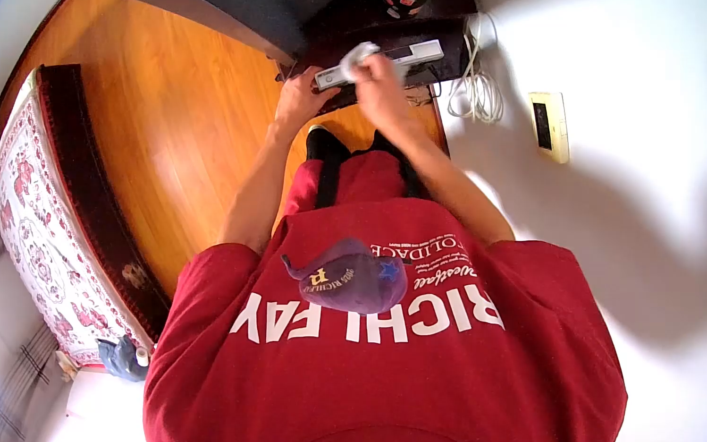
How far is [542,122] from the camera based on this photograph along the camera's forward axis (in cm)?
44.3

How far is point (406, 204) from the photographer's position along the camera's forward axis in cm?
41.6

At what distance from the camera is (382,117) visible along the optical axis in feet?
1.47

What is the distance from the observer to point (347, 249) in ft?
1.02

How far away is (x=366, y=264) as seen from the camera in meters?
0.29

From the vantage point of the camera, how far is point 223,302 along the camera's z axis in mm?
245

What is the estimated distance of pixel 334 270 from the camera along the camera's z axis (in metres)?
0.28

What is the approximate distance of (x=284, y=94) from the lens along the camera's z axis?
479mm

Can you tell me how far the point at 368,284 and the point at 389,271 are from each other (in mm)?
35

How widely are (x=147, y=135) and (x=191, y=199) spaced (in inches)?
18.02

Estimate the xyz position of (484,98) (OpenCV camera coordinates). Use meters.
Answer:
(0.356, -0.343, 0.688)

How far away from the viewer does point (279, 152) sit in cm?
44.9

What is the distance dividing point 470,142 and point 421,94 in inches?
16.73

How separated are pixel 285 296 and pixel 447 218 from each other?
24.2 cm

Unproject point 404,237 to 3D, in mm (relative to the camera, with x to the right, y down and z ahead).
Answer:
(61, 20, 343)

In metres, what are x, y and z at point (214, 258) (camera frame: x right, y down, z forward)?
(-0.170, 0.043, 0.321)
